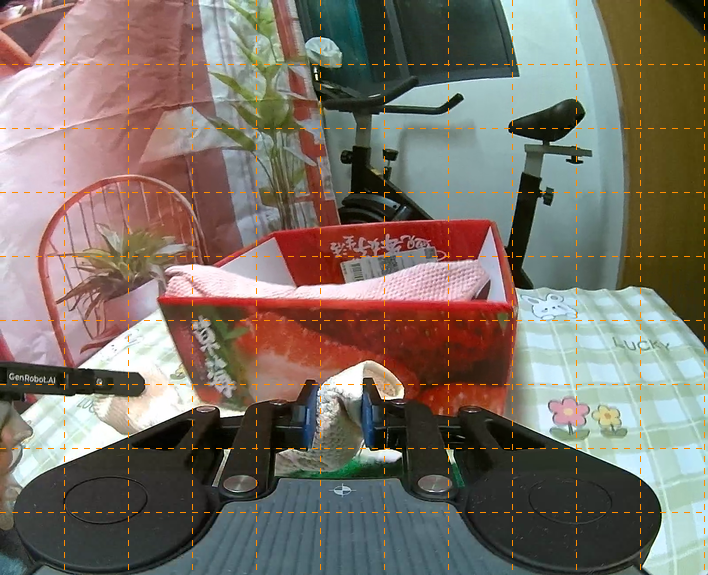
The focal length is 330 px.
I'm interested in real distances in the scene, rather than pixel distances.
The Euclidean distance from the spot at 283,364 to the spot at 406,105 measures 1291 mm.
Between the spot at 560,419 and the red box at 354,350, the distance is 192 mm.
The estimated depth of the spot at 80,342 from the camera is 539 mm.
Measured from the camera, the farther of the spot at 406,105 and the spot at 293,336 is the spot at 406,105.
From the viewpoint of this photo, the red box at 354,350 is 218 mm away.
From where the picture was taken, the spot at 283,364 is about 251 mm away.
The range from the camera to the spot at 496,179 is 1067 mm.
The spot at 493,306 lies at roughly 169 mm from the camera.
